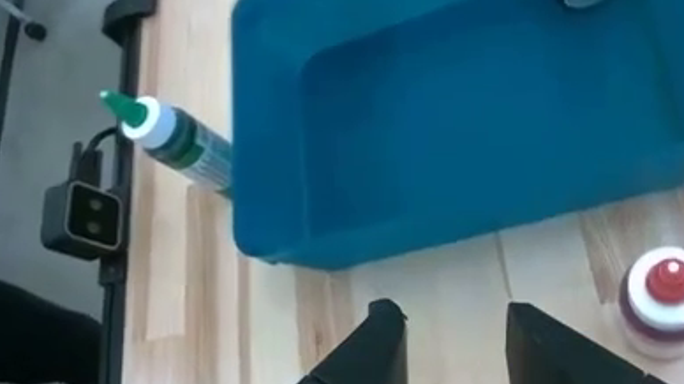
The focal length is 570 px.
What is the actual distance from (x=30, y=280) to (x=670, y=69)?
75.70 inches

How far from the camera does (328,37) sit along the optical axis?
1.373 feet

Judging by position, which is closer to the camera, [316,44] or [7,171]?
[316,44]

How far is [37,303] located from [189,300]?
2.123ft

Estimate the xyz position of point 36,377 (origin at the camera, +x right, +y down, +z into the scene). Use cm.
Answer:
(-47.1, 28.9, 91.8)

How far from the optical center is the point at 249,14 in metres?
0.387

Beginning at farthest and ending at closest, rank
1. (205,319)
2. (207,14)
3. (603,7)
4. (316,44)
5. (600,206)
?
1. (207,14)
2. (316,44)
3. (205,319)
4. (603,7)
5. (600,206)

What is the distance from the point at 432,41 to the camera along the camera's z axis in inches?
15.21

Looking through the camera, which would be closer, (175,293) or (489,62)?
(489,62)

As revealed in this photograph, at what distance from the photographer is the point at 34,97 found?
2166 millimetres

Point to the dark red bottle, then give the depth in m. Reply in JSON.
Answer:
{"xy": [667, 296], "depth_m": 0.178}

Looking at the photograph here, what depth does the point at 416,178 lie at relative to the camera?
0.356m

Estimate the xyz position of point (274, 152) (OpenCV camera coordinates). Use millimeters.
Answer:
(-42, -25, 372)

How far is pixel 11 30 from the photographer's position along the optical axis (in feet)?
7.876

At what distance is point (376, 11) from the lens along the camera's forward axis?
0.397 metres

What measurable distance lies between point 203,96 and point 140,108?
5.37 inches

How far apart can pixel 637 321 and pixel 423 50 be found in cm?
24.6

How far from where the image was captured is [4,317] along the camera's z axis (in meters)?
0.847
